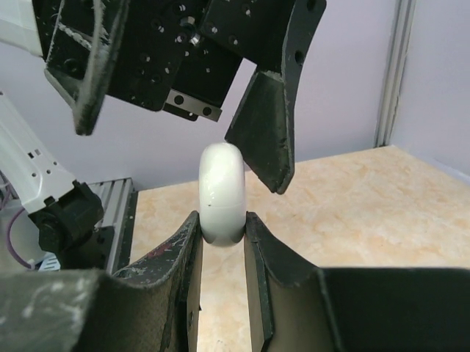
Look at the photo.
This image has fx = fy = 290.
(1) Looking at the picture, what's the actual width of the white earbud @ [222, 197] (metres)? Leave out the unit.
Solution: 0.019
(2) Determine the length of the white earbud @ [222, 197]. Answer in metres. Leave out the unit.
Solution: 0.045
(3) For this image, determine the depth of the white earbud @ [222, 197]. Answer in metres. Leave out the unit.
Solution: 0.114
